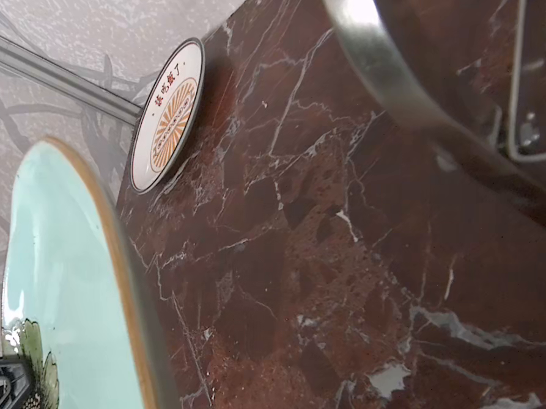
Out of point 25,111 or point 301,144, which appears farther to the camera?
point 25,111

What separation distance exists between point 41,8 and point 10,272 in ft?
1.831

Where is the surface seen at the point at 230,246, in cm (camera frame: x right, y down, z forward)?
(-4.0, 3.6, 36.9)

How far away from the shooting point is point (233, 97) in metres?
0.458

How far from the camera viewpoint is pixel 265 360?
0.941 feet

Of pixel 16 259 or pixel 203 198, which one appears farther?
pixel 203 198

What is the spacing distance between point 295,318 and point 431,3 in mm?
196

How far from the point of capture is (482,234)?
0.216 m

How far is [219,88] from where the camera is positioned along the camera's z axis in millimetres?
493

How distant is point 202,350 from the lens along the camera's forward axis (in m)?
0.348

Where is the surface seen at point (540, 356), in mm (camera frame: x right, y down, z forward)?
(99, 56, 182)

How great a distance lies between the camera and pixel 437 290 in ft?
0.724

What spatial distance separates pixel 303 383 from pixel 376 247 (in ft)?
0.288

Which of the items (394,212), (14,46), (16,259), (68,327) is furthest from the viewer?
(14,46)

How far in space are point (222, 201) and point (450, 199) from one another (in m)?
0.217

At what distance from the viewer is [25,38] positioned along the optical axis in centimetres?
65.5

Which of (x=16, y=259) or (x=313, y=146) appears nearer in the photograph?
(x=16, y=259)

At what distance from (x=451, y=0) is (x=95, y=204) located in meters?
0.257

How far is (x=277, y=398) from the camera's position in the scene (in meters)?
0.267

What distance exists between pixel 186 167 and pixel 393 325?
332 mm

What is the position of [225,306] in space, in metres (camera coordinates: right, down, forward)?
(-0.041, 0.081, 0.344)

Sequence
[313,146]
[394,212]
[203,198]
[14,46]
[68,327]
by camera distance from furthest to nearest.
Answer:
[14,46] → [203,198] → [313,146] → [394,212] → [68,327]

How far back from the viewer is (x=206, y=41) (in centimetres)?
58.0
